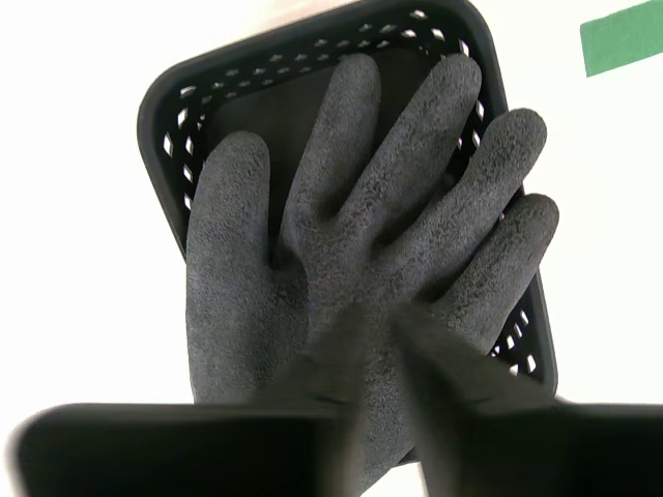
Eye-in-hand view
At what distance from the camera does the surface at (93, 256) appear in inches? Just the number. 8.4
At what distance from the camera does the surface at (130, 465) appear in inches? Just the number. 1.4
At what distance from the camera does the surface at (603, 168) appear in inches? Just the number. 7.9
